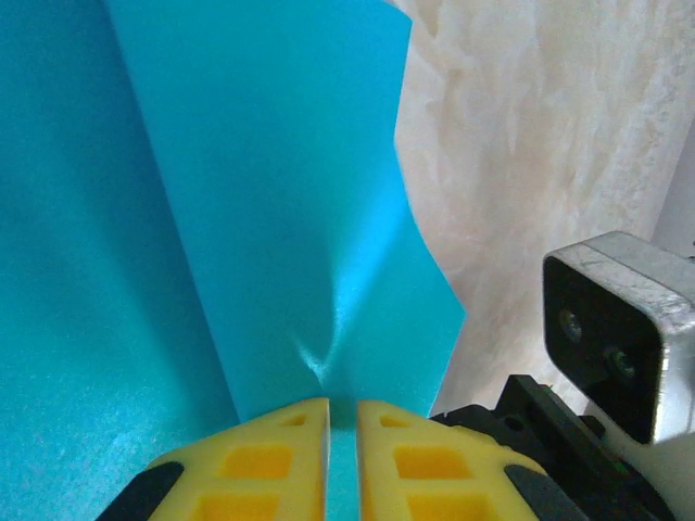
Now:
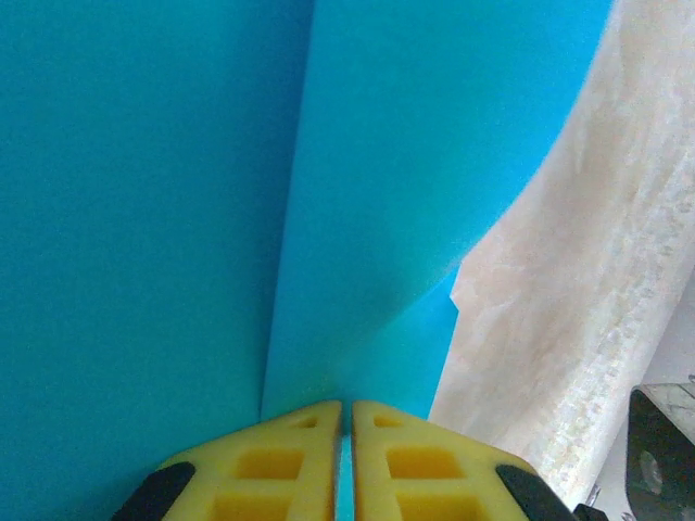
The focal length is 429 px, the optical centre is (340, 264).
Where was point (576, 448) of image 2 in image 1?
hidden
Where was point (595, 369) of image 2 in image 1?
hidden
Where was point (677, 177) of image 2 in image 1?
[612, 166]
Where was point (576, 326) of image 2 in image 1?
[529, 301]
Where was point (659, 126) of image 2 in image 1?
[587, 117]
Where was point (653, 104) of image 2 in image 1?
[578, 96]
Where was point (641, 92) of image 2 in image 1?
[565, 84]
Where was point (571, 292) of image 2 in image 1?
[521, 267]
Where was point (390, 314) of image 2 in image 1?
[344, 259]
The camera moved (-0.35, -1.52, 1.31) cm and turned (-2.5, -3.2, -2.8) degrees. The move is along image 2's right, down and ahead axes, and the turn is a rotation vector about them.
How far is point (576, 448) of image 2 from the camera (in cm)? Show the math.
In image 1: hidden, so can't triangulate
Depth by eye ≈ 34.2 cm
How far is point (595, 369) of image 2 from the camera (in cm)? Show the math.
In image 1: hidden, so can't triangulate
Depth by eye ≈ 28.4 cm
